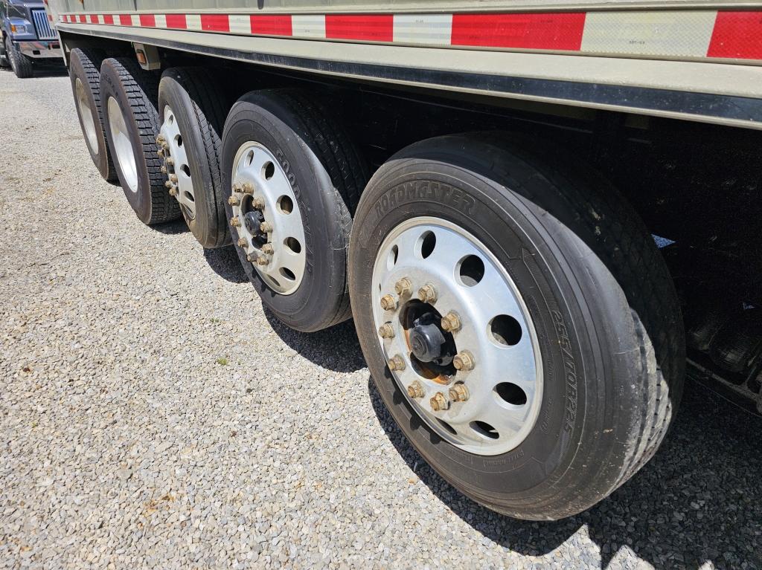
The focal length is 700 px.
Operator: How far is the surface at (576, 472) from me, looking through this camera?
A. 0.76 meters B. 1.56 meters
Robot: B
Operator: How far is the rear truck tire at (516, 322) from me, looking through this camera?
A. 1.67 meters B. 0.89 meters
Robot: A
Operator: How far is the surface at (274, 124) from me, looking through this camera?
A. 2.33 meters B. 1.42 meters
Robot: A
Operator: How far is the surface at (753, 267) from me, looking through this camera?
A. 1.78 meters B. 3.39 meters C. 12.30 meters D. 6.45 meters
Robot: A
